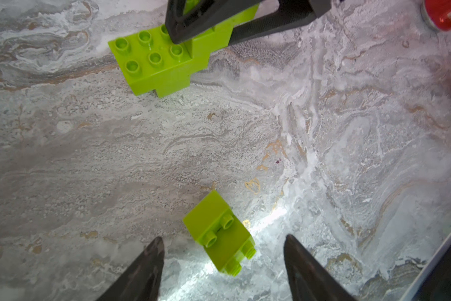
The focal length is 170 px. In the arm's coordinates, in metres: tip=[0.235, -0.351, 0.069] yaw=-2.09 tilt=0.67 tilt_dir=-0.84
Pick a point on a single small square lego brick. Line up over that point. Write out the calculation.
Single small square lego brick: at (219, 235)
Going straight down, the gripper lands at: (216, 229)
Offset right in the picture ≈ 0.003 m
Offset up in the picture ≈ -0.005 m
Picture right, in the arm's axes = (cos(yaw), sin(yaw)) = (cos(-2.09), sin(-2.09)) = (-0.496, -0.868)
Picture up, in the arm's axes = (-sin(yaw), cos(yaw)) = (0.868, -0.496)
Move = offset right * picture right + offset up * picture up = 0.003 * (-0.496, -0.868) + (-0.005) * (0.868, -0.496) = (-0.006, 0.000) m
Goal = tip + move = (0.235, -0.351) + (-0.006, 0.000) = (0.229, -0.351) m
Length of the move = sqrt((-0.006)^2 + 0.000^2) = 0.006 m
Lined up before the move (within 0.02 m)? 0.006 < 0.02, so yes
